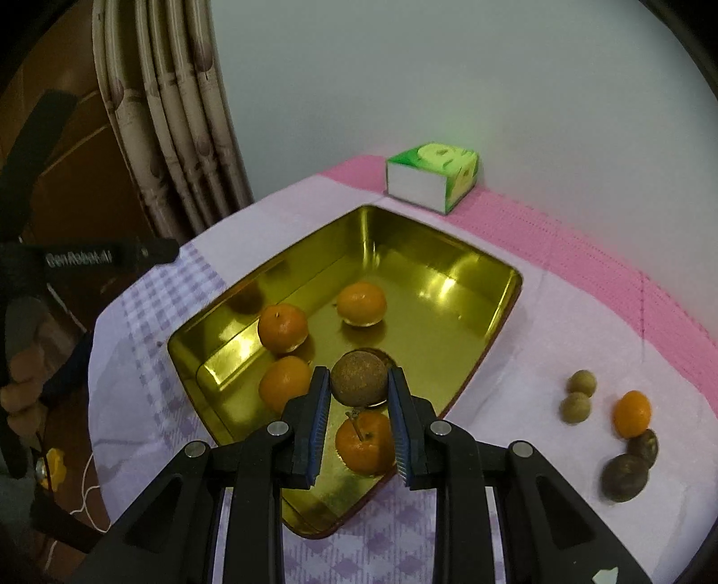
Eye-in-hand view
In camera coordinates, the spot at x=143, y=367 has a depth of 0.21m.
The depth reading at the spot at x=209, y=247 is 0.33m.
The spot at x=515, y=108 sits 0.27m from the camera.
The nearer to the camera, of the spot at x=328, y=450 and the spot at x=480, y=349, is the spot at x=328, y=450.
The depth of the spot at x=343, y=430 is 0.15m.
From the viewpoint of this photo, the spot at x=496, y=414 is 0.17m away.
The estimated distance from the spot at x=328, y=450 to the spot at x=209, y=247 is 0.30m.
